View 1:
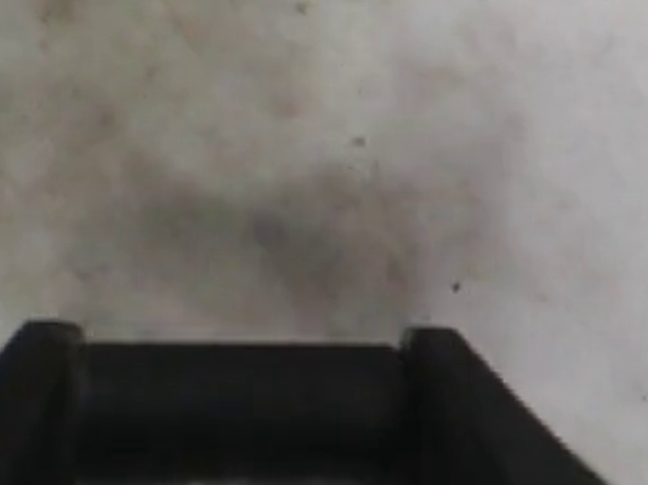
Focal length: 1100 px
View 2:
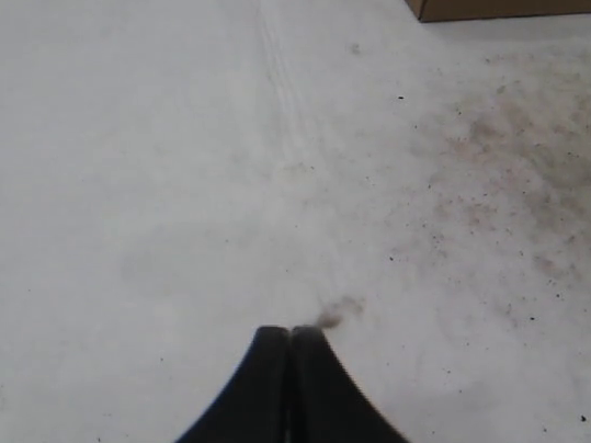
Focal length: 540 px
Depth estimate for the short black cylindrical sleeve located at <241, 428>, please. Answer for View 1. 11.5 centimetres.
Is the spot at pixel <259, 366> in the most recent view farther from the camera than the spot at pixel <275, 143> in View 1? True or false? False.
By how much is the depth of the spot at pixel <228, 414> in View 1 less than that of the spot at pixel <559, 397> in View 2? 9.9 centimetres.
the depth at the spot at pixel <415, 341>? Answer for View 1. 11.2 centimetres.
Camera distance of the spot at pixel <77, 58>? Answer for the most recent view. 32.5 centimetres.
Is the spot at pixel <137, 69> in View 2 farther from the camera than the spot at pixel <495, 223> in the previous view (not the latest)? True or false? True.
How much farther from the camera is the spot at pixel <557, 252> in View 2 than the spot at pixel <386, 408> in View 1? 14.3 centimetres.
